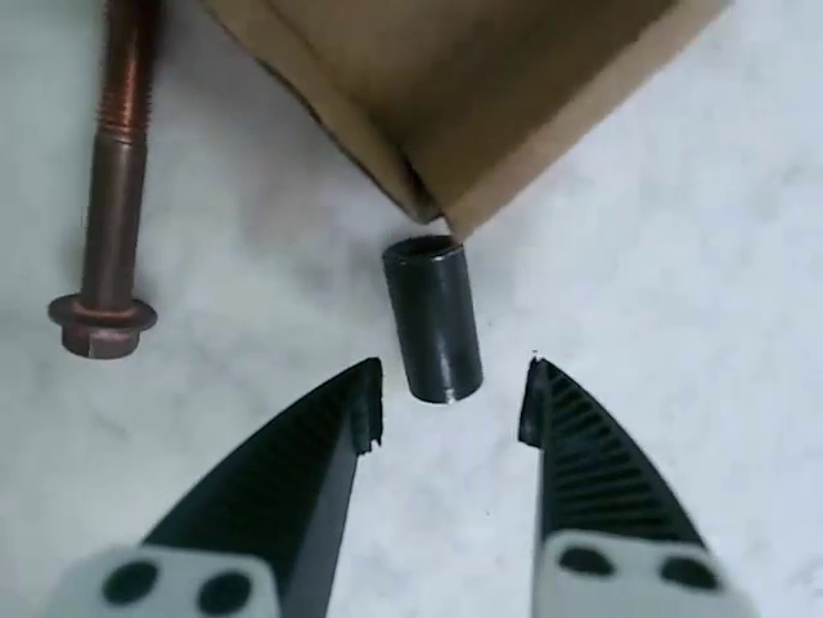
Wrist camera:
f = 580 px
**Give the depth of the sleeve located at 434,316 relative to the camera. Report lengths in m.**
0.132m, roughly.

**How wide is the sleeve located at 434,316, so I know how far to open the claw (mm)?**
Probably around 19mm.

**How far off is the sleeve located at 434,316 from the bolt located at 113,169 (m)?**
Straight line: 0.076m.

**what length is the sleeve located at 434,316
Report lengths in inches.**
I make the sleeve located at 434,316 about 1.6in.

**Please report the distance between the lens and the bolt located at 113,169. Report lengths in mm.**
About 124mm.

